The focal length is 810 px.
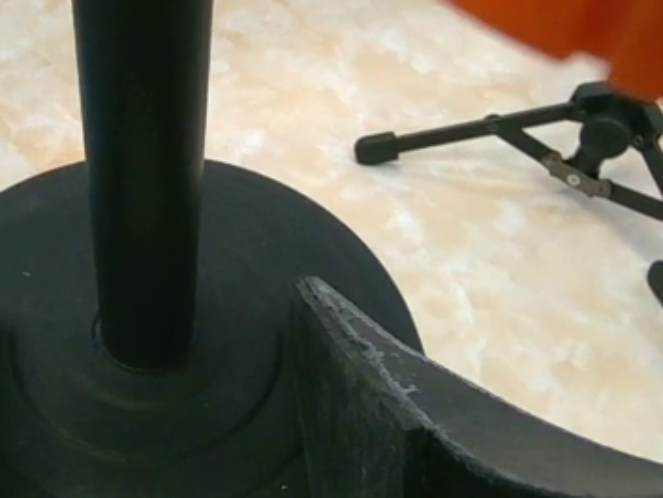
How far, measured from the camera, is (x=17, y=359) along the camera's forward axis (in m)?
0.135

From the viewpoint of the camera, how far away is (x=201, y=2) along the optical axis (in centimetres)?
9.8

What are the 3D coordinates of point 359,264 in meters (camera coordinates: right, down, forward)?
(0.005, 0.003, 0.163)

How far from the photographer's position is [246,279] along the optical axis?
0.507 feet

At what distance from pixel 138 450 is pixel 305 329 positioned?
3.4cm

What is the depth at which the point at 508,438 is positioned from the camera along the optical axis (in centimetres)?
8.6

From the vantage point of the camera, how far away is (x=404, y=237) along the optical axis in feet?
1.336

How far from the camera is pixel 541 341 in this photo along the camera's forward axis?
38.4 centimetres

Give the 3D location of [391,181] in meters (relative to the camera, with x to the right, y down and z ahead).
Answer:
(0.029, -0.035, 0.432)

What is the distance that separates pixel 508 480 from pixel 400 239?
33.8 cm

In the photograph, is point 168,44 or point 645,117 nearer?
point 168,44

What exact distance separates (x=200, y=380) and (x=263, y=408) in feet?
0.038

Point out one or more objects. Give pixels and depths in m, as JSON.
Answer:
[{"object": "weighted stand", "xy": [141, 106], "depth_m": 0.104}]

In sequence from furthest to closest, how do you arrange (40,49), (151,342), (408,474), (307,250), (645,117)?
(40,49)
(645,117)
(307,250)
(151,342)
(408,474)

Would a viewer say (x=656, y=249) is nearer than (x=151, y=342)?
No

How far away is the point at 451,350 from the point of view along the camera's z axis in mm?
368

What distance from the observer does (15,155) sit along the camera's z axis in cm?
37.6

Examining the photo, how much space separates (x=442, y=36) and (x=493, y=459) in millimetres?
490
